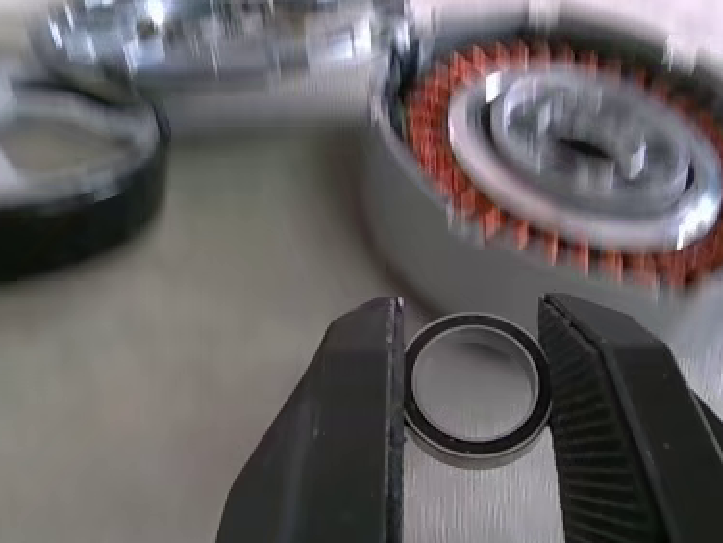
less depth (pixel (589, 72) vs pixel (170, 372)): pixel (170, 372)
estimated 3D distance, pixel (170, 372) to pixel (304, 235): 4.3 cm
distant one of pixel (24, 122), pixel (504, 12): pixel (504, 12)
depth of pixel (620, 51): 18.3 cm
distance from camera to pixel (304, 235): 16.2 cm
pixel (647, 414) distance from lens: 6.9 cm
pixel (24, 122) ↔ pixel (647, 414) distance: 12.1 cm
